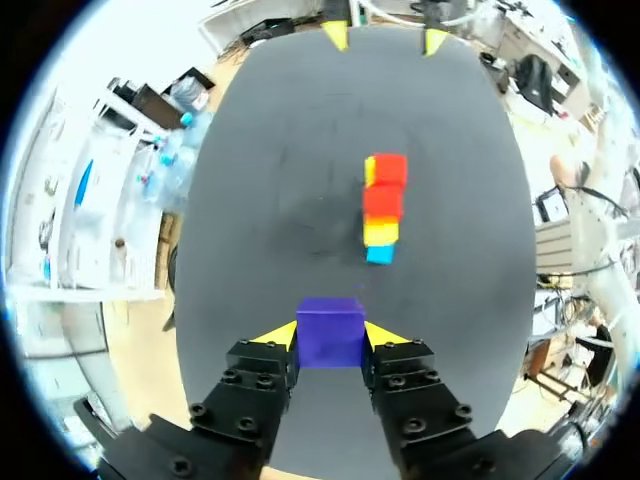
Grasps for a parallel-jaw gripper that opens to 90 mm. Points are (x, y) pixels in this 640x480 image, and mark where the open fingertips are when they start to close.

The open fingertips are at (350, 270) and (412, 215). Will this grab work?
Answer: No

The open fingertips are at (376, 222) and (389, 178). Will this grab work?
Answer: No

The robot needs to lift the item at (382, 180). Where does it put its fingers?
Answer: [[357, 189], [410, 201]]

